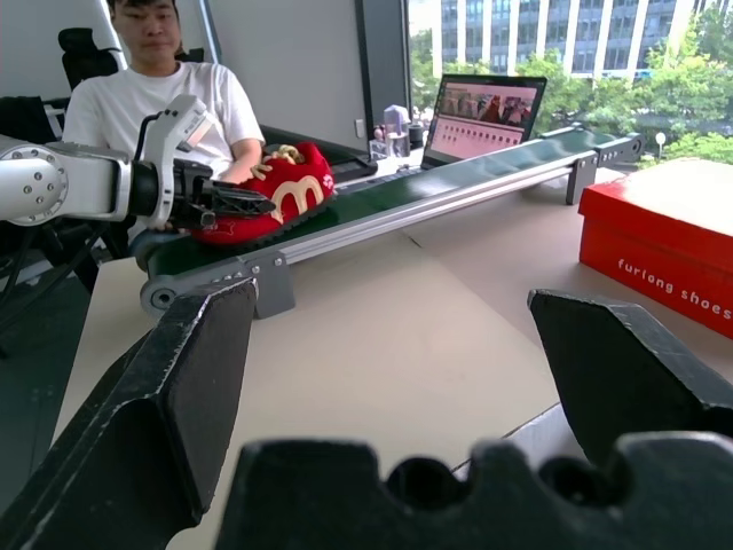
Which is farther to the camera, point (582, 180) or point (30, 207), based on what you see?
point (582, 180)

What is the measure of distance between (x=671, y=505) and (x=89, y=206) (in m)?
0.42

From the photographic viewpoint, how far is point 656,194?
40.4 cm

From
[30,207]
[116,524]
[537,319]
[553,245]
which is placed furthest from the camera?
[553,245]

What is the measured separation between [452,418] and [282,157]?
324mm

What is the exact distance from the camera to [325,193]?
500 millimetres

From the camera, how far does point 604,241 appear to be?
0.44m

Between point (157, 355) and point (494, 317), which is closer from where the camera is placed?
point (157, 355)

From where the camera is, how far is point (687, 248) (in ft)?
1.17

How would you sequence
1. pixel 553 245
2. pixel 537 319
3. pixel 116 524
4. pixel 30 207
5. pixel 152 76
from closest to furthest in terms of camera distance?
pixel 116 524, pixel 537 319, pixel 30 207, pixel 553 245, pixel 152 76

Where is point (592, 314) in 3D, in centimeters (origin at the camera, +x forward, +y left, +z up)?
(8.0, -4.1, -0.7)

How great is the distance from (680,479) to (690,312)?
0.41m

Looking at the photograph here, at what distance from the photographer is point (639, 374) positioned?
6.8 cm

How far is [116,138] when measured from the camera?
1.02 meters

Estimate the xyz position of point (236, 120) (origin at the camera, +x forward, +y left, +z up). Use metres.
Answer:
(1.089, 0.303, 0.373)

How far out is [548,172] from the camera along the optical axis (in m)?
0.61

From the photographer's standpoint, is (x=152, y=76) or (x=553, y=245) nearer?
(x=553, y=245)

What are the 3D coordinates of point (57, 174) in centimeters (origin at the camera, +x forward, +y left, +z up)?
(33.7, 22.9, 7.6)

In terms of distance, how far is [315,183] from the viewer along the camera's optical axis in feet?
1.59

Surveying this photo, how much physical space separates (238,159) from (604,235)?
0.89 m

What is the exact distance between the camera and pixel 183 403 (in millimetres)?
63

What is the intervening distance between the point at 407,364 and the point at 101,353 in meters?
0.30

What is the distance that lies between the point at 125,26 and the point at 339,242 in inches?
32.80
